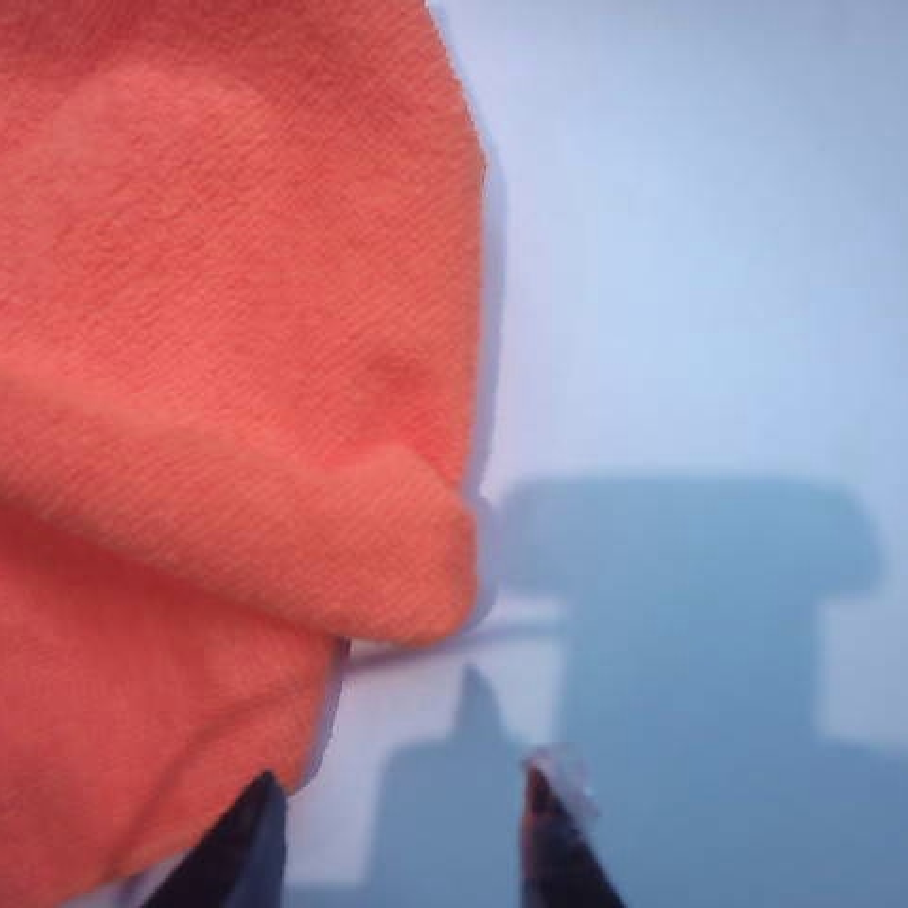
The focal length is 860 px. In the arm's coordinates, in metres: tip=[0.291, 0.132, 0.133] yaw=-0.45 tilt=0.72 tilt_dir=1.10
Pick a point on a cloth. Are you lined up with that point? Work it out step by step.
Cloth: at (154, 436)
Spot straight below the gripper: (441, 694)
Gap right in the image ~ -0.051 m
Gap up in the image ~ 0.049 m
Image right, in the arm's axes = (cos(yaw), sin(yaw)) = (cos(-0.45), sin(-0.45)) = (0.900, -0.435)
Image up, in the arm's axes = (-sin(yaw), cos(yaw)) = (0.435, 0.900)
Move = gap right * image right + gap up * image up = -0.051 * (0.900, -0.435) + 0.049 * (0.435, 0.900) = (-0.025, 0.066) m
New position = tip + move = (0.291, 0.132) + (-0.025, 0.066) = (0.266, 0.198) m
Length of the move = sqrt((-0.025)**2 + 0.066**2) = 0.071 m
Lined up (within 0.02 m)? 0.071 >= 0.02, so no
